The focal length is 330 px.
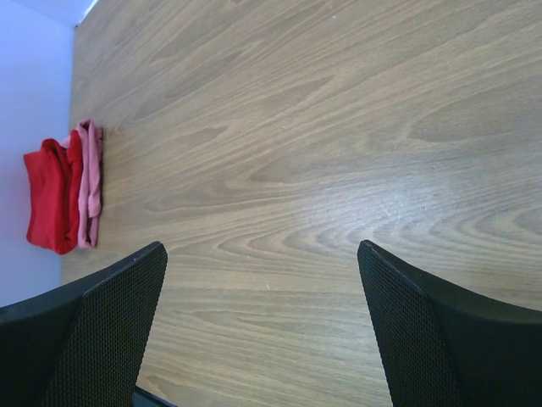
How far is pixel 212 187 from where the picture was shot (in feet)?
1.230

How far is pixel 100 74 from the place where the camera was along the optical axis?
640 millimetres

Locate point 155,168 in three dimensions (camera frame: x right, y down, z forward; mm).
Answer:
(-165, -52, 463)

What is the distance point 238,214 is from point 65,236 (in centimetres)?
39.8

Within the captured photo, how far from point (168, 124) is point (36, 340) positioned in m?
0.417

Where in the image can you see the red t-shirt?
(51, 199)

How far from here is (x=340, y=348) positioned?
10.01 inches

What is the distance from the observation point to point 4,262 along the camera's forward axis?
26.36 inches

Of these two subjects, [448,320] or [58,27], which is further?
[58,27]

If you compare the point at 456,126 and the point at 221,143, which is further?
the point at 221,143

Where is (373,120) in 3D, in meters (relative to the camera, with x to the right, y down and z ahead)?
(0.076, -0.064, 0.253)

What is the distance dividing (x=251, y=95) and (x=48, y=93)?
663 millimetres

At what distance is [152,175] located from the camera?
1.538 feet

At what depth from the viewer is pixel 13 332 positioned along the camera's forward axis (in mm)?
63

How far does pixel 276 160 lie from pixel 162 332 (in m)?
0.270

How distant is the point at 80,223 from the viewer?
0.558 m

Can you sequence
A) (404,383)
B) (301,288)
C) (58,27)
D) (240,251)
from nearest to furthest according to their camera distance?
(404,383) < (301,288) < (240,251) < (58,27)

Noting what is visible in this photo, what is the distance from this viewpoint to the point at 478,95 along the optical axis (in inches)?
8.14
